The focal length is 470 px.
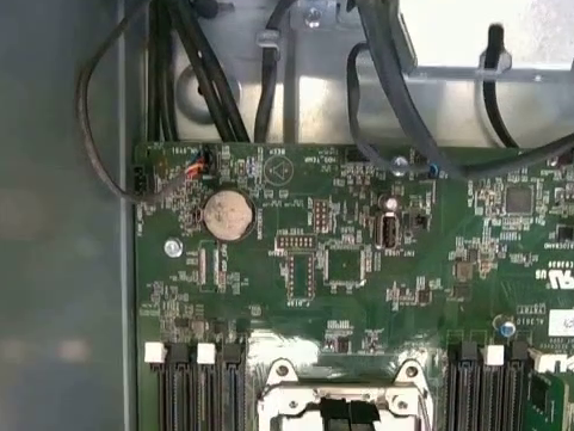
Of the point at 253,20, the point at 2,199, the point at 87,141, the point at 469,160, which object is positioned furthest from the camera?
the point at 253,20

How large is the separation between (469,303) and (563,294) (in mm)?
42

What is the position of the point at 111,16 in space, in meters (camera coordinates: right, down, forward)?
(-0.066, -0.075, 0.186)

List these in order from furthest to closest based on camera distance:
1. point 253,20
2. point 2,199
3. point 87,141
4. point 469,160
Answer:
point 253,20 > point 469,160 > point 87,141 > point 2,199

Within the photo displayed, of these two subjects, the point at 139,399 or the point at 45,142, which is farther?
the point at 139,399

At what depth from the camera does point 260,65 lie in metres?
0.217

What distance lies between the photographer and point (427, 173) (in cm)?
19.8

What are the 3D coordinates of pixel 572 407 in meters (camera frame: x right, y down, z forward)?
(0.128, 0.086, 0.197)

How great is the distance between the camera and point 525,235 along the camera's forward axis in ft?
0.644

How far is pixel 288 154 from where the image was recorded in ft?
0.661

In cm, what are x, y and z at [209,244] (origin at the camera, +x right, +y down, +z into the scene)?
(-3.3, 1.2, 20.4)

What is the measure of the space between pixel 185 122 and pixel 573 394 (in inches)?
8.39

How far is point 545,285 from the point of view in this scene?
0.644ft

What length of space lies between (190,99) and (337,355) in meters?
0.131

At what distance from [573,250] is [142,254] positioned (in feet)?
0.611

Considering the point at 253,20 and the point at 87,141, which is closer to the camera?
the point at 87,141

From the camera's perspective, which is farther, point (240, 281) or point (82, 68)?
point (240, 281)

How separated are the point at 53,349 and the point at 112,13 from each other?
0.406 ft

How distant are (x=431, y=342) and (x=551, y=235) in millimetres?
70

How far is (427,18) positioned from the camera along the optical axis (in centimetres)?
11.6

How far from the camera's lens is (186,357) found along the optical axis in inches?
7.35

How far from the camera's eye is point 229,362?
188 mm

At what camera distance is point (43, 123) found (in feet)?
0.468
